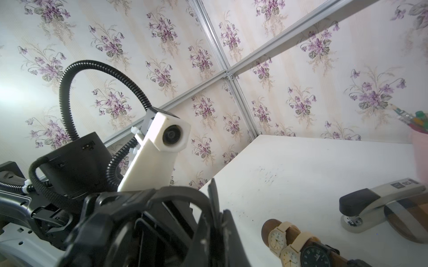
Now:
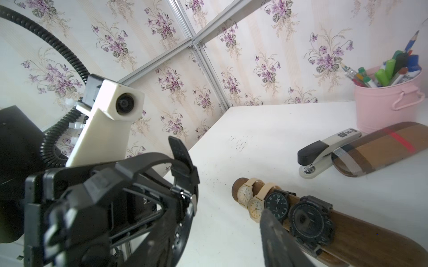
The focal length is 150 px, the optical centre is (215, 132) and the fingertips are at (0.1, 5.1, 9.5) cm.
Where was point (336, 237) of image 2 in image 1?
out of view
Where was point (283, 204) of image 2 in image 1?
[324, 263]
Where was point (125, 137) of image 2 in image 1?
[169, 166]
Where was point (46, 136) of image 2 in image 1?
[112, 158]
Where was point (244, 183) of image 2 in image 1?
[276, 226]
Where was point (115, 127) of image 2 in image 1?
[160, 157]
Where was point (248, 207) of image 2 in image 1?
[280, 256]
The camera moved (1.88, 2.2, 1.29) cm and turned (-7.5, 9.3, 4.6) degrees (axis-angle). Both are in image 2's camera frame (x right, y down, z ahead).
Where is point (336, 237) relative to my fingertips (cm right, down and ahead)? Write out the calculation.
Match in image 1: out of view, so can't triangulate
Estimated depth ≈ 18.6 cm
Right of the camera ≈ 15.1 cm
Down from the camera ≈ 12.2 cm
From the fingertips = (right, down, depth) - fingertips = (15.1, 12.2, 18.6) - (0.1, 5.1, 9.5) = (15.0, 7.1, 9.1) cm
Would closing now pinch that exact spot? no
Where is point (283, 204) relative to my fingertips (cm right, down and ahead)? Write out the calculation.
Match in image 1: (324, 263)
Lens distortion: small, but non-square pixels can throw off triangulation
Estimated depth ≈ 24.0 cm
Right of the camera ≈ 10.9 cm
Down from the camera ≈ 10.7 cm
From the fingertips = (right, down, depth) - fingertips = (10.9, 10.7, 24.0) - (0.1, 5.1, 9.5) = (10.8, 5.6, 14.5) cm
Would closing now pinch that exact spot? no
